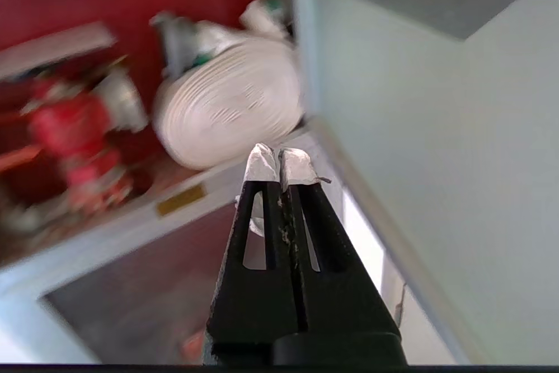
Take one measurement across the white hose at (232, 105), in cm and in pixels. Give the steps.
Real size ≈ 26.0 cm
Edge pixels: (164, 145), (297, 68)
Size in pixels = √((297 − 164)² + (145 − 68)²) = 154 px
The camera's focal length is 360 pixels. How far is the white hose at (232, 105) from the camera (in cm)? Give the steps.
Distance = focal length × real size / size in pixels = 360 × 26.0 / 154 = 60.8 cm
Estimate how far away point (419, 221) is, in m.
0.398
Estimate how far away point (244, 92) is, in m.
0.611
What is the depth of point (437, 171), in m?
0.345
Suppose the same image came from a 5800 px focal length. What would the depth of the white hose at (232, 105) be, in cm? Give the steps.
Distance = focal length × real size / size in pixels = 5800 × 26.0 / 154 = 979.2 cm
